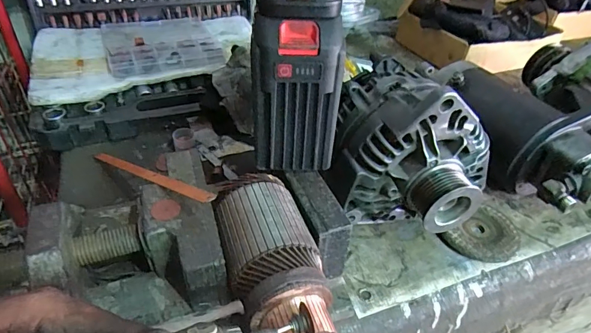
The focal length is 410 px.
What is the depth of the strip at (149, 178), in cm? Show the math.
Opposite edges: (94, 156), (214, 200)
Physical size ≈ 12.9 cm
Size in the image = √((214 − 94)² + (200 − 156)²) = 128 px
Depth = focal length × physical size ÷ size in the image = 410 × 12.9 ÷ 128 = 41.3 cm
